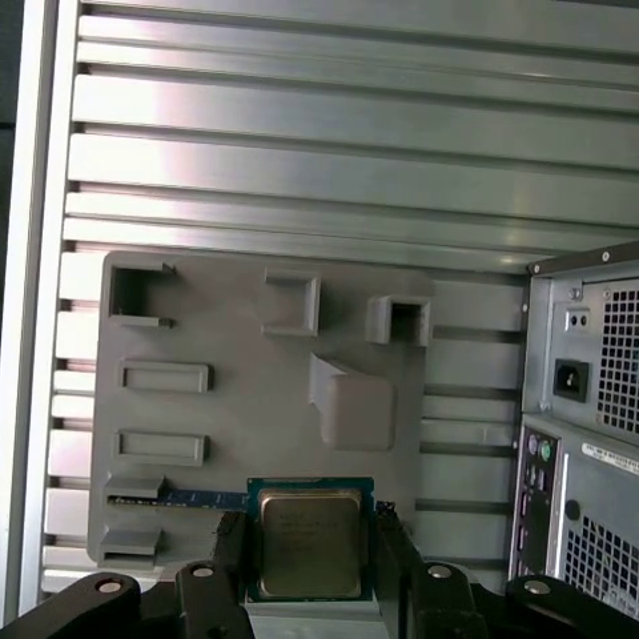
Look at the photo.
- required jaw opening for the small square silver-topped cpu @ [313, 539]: 0.029 m
